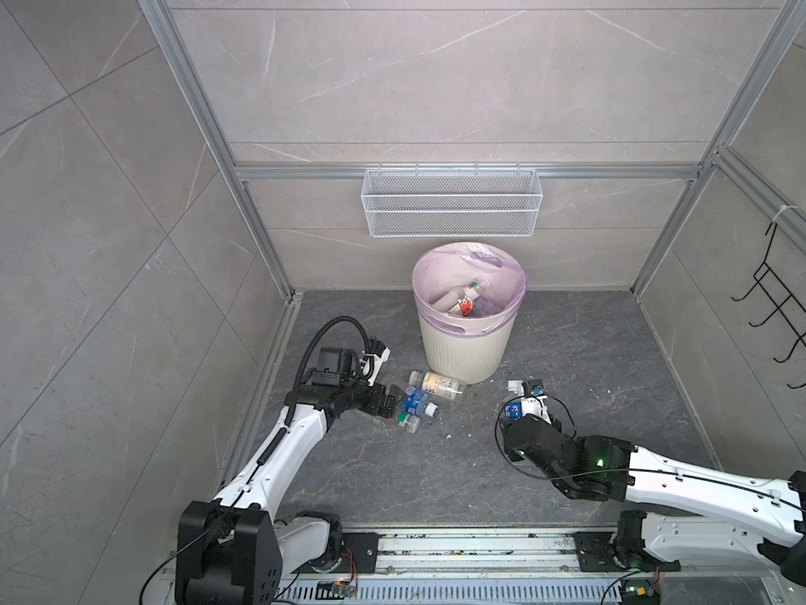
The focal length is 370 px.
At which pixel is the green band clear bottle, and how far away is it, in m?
(411, 424), 0.885 m
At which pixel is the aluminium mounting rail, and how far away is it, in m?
(530, 551), 0.765 m
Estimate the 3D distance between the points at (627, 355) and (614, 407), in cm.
18.4
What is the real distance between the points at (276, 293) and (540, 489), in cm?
99.6
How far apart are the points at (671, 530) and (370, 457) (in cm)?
62.0
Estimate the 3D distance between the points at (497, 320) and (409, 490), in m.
0.43
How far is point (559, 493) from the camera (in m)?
0.83
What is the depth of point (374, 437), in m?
0.91
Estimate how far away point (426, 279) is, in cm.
92.9
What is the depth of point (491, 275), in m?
0.97
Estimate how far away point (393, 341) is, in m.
1.10
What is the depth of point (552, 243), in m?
1.13
